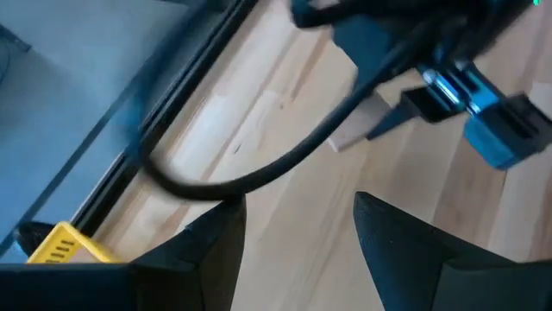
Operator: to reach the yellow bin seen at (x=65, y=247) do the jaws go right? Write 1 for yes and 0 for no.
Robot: 0
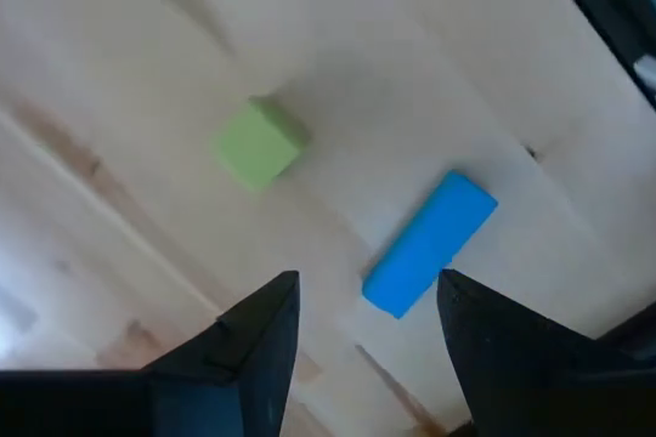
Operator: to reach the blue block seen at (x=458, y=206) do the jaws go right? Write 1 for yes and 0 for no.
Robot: 1
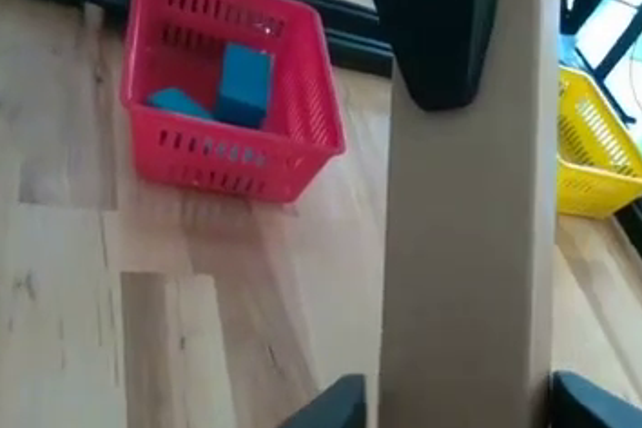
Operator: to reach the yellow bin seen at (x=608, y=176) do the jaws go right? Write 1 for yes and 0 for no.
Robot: 1
